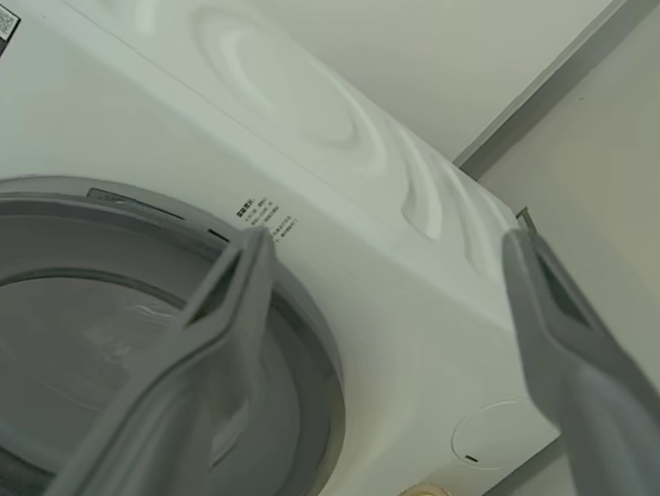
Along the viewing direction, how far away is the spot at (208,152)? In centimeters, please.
Approximately 48.1 cm.

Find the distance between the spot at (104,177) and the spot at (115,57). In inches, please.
Approximately 3.8 in.

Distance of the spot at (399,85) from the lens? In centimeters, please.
Approximately 102.2 cm.

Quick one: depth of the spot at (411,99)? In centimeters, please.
Approximately 103.6 cm.

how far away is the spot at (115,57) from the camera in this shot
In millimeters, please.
Approximately 457 mm.

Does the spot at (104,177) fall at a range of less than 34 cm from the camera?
No.

